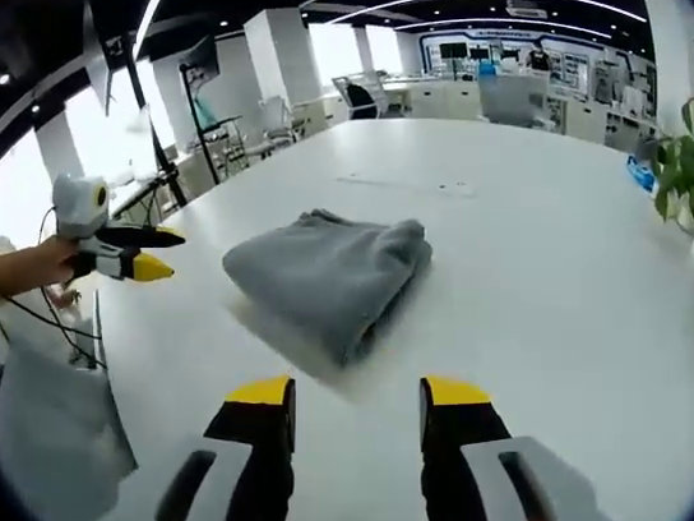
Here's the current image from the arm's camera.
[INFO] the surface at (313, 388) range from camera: 21.4 centimeters
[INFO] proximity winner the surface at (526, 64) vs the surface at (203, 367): The surface at (203, 367)
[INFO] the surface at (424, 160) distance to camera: 56.6 centimeters
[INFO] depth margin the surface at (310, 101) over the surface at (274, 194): 314.3 centimeters
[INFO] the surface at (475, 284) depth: 26.5 centimeters
